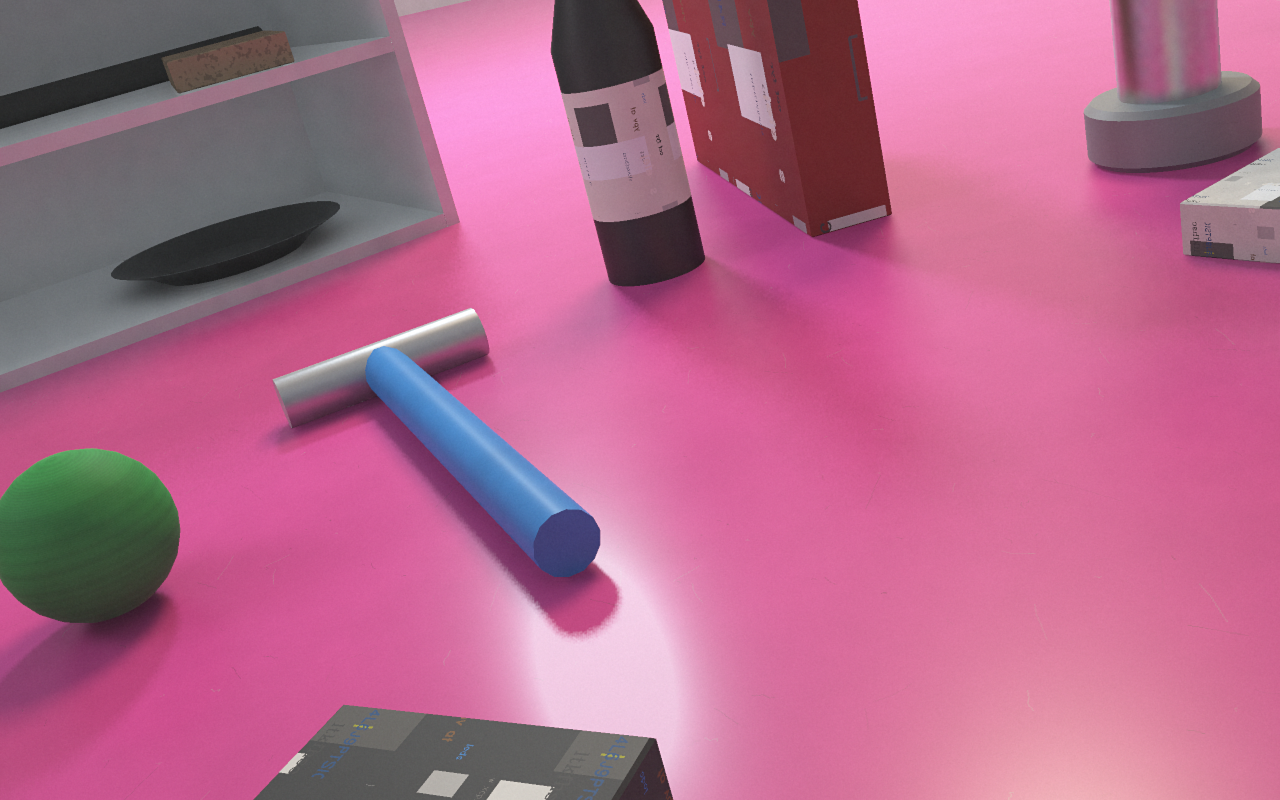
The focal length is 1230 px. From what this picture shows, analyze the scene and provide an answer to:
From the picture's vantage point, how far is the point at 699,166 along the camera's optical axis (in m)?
0.980

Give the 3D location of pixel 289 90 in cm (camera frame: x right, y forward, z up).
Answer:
(-33.9, 118.8, 29.9)

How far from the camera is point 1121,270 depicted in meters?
0.564

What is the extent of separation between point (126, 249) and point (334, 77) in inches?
10.22

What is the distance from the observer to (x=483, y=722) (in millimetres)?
243

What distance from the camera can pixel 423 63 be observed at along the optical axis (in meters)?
2.476

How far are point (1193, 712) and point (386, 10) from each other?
2.645 feet

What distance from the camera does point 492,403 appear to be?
1.961ft

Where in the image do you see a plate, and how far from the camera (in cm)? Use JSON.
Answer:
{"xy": [228, 246], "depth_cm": 105.6}

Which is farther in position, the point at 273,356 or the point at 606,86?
the point at 273,356

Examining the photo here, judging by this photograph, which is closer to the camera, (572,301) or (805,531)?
(805,531)

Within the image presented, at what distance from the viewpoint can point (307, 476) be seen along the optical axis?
0.567 metres

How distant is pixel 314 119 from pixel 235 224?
0.150 meters

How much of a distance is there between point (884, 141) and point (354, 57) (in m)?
0.402

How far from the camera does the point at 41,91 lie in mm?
1012

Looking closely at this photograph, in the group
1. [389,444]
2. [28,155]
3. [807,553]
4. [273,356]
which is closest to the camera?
[807,553]

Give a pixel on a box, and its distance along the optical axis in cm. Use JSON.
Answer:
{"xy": [227, 60], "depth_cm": 89.9}

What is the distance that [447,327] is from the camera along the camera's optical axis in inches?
25.56

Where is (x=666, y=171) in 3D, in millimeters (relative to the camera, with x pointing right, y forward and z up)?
(15, 699, 130)
